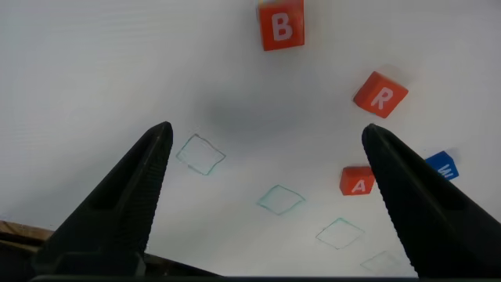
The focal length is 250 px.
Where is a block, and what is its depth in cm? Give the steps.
Location: (381, 93)
Edge pixels: (362, 86), (396, 105)
Apparent size = sqrt((396 - 362)**2 + (105 - 86)**2) = 39 px
Physical size ~ 3.2 cm
Depth = focal length * physical size / apparent size = 250 * 3.2 / 39 = 20.5 cm
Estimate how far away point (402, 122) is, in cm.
24.2
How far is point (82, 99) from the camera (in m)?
0.214
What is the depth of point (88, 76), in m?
0.203
